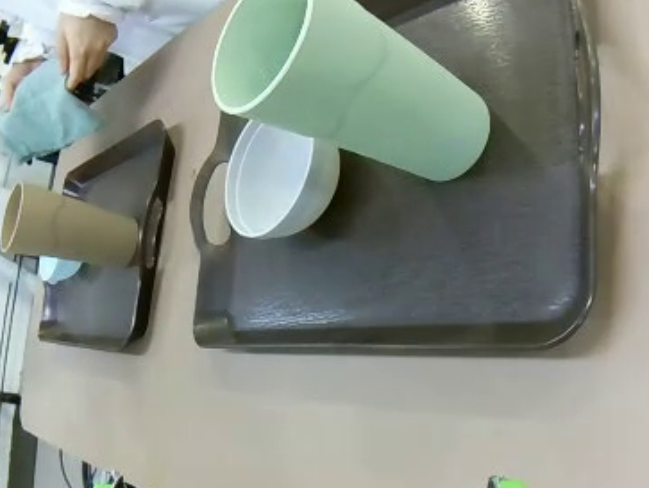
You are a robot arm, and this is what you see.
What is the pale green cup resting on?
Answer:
The pale green cup is on a dark tray.
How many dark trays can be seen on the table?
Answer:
Two trays
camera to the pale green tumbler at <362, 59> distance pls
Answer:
About 31.7 centimeters.
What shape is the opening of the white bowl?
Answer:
The white bowl has a round opening.
